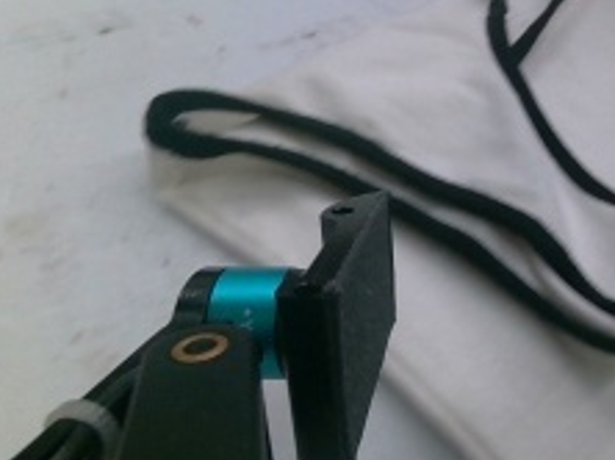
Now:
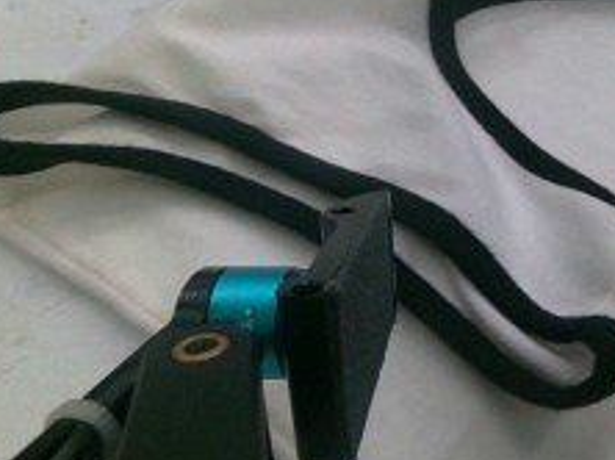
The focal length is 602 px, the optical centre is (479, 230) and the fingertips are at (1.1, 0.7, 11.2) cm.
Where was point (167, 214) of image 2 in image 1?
[306, 202]
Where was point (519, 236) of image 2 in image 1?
[585, 243]
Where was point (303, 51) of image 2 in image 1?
[407, 89]
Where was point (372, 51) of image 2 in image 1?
[460, 93]
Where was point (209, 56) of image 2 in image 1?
[338, 87]
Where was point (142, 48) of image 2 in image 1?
[290, 77]
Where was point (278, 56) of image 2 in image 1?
[389, 92]
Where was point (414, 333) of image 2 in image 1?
[506, 307]
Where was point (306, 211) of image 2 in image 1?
[412, 208]
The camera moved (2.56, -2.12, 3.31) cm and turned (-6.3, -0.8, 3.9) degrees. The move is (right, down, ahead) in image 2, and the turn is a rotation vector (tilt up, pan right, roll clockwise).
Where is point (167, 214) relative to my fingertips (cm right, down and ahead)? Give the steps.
Same point in image 1: (306, 202)
Lens distortion: small
With the camera's turn undone = (306, 202) rotated by (6.3, 0.8, -3.9) degrees = (310, 147)
Parallax in x = 310 - 167 = 143 px
Pixels from centre = 310 - 479 = -169 px
Depth = (focal length * move right - pixels from centre * move ahead) / parallax = (602 * 2.56 - (-169) * 3.31) / 143 = (1541.12 - (-559.39)) / 143 = 2100.51 / 143 = 14.7 cm
Right of the camera = (x - centre x) * depth / focal length = (167 - 479) * 14.7 / 602 = -7.6 cm
Down from the camera = (y - centre y) * depth / focal length = (214 - 230) * 14.7 / 602 = -0.4 cm
From the fingertips = (right, down, depth) - fingertips = (-7.6, -0.4, 14.7) - (1.1, 0.7, 11.2) = (-8.7, -1.1, 3.5) cm
Between the fingers? no
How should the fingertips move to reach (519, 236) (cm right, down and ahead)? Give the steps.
Same point in image 1: (585, 243)
Lens distortion: small
With the camera's turn undone = (585, 243) rotated by (6.3, 0.8, -3.9) degrees = (593, 169)
Parallax in x = 593 - 519 = 74 px
Pixels from centre = 593 - 479 = 114 px
Depth = (focal length * move right - pixels from centre * move ahead) / parallax = (602 * 2.56 - 114 * 3.31) / 74 = (1541.12 - 377.34) / 74 = 1163.78 / 74 = 15.7 cm
Right of the camera = (x - centre x) * depth / focal length = (519 - 479) * 15.7 / 602 = 1.0 cm
Down from the camera = (y - centre y) * depth / focal length = (236 - 230) * 15.7 / 602 = 0.2 cm
From the fingertips = (right, down, depth) - fingertips = (1.0, 0.2, 15.7) - (1.1, 0.7, 11.2) = (-0.1, -0.5, 4.5) cm
Between the fingers? no
